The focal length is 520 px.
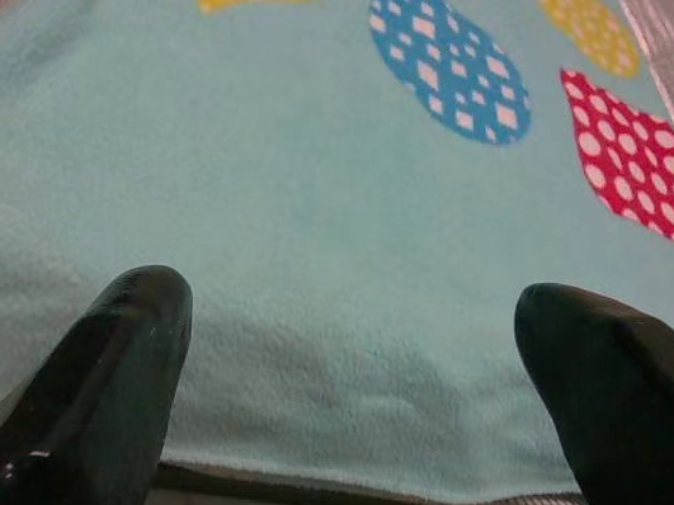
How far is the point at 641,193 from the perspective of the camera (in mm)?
386

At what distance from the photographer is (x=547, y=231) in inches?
11.67

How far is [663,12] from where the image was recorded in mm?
682

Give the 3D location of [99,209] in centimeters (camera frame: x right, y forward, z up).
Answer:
(-7.7, 16.6, 1.4)

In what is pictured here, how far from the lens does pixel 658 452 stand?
65 mm

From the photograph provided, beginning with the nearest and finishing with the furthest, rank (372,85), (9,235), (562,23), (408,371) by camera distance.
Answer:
1. (9,235)
2. (408,371)
3. (372,85)
4. (562,23)

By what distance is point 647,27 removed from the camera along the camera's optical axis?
617 mm

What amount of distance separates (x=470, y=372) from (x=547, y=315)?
0.122 meters

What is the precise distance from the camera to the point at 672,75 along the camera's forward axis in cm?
57.2

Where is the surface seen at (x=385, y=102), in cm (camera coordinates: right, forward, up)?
(2.6, 27.5, 8.0)

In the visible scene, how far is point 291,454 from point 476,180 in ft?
0.569

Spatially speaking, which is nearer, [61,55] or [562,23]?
[61,55]

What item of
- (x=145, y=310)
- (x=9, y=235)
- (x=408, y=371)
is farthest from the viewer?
(x=408, y=371)

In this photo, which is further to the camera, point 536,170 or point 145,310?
point 536,170

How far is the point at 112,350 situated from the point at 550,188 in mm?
307

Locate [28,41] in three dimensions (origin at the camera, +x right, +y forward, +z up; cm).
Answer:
(-10.9, 18.2, 7.5)

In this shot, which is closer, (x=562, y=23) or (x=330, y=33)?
(x=330, y=33)

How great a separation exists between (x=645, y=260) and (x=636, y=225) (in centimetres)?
3.1

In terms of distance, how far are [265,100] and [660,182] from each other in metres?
0.341

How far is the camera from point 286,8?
27.1 cm

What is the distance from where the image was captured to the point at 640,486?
0.223 feet

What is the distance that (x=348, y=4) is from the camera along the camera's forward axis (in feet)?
0.993
